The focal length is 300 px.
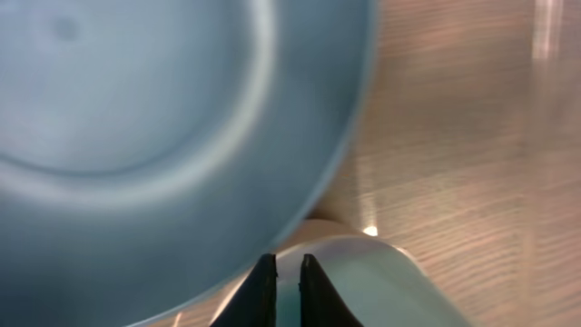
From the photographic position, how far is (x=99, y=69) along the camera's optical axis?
0.461 ft

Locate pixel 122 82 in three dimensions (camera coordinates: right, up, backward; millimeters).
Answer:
(-84, 41, -144)

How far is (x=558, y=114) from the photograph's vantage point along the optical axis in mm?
217

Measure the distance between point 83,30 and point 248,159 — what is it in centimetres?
9.8

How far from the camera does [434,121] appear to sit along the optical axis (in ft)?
0.631

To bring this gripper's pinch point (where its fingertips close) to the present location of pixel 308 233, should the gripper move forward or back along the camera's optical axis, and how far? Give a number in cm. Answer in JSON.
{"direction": "forward", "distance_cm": 8.5}

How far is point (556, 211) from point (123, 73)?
0.325 metres

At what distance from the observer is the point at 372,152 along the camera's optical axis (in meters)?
0.187

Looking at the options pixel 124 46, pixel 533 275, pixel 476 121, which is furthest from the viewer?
pixel 533 275

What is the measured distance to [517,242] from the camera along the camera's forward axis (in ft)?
0.775

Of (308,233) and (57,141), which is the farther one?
(308,233)

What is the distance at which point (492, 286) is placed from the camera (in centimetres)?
24.0

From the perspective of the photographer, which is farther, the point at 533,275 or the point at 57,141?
the point at 533,275

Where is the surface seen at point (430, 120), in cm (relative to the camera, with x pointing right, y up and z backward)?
(9.1, 2.9, -19.2)

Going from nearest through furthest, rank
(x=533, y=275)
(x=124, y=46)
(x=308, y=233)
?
(x=124, y=46) < (x=308, y=233) < (x=533, y=275)

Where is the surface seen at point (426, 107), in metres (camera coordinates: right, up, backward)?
(0.087, 0.037, -0.189)

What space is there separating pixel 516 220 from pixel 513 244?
0.071 ft

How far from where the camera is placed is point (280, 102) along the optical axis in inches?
6.32

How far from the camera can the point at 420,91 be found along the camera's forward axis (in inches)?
7.29

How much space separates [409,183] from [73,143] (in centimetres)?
19.7

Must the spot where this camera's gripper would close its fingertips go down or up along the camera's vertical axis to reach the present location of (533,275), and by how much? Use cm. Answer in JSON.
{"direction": "down", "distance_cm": 6.1}

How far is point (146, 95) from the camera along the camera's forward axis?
148mm

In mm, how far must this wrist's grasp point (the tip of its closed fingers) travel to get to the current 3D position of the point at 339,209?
100

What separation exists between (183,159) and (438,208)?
0.174m

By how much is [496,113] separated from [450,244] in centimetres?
9.9

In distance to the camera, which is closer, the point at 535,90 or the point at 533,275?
the point at 535,90

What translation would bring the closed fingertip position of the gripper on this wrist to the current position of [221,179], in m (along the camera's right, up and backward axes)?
(-0.037, 0.026, -0.063)
